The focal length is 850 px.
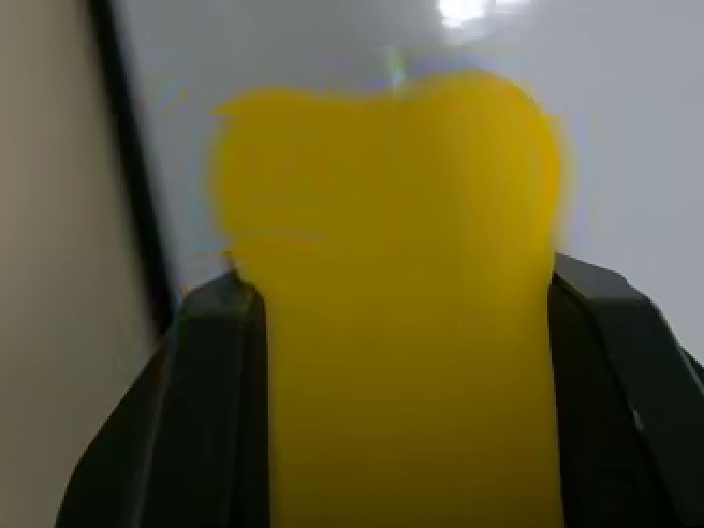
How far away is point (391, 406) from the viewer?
0.080 metres

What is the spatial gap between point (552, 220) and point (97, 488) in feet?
0.173

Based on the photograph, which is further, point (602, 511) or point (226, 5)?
point (226, 5)

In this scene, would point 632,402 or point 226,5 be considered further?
point 226,5

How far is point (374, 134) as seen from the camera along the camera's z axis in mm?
85

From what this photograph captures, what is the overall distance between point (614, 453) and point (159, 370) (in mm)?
38

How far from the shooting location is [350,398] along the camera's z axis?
0.080 metres

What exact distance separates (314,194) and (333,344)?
0.015m

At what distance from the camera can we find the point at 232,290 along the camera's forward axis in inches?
3.33

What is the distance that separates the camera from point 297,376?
82 mm

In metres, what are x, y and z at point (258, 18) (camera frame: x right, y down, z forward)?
(-0.012, -0.032, 0.109)

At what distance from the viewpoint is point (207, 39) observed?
10.8cm

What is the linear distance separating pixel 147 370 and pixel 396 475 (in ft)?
0.079

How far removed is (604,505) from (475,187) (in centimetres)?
3.2

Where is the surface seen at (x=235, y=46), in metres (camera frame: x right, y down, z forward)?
(-0.015, -0.028, 0.108)

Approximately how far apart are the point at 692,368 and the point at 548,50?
4.9cm

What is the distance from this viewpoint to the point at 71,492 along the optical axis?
64mm

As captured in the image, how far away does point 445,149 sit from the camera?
0.278ft

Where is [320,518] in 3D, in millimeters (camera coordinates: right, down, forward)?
(-3, 23, 77)

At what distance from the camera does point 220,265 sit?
95 mm
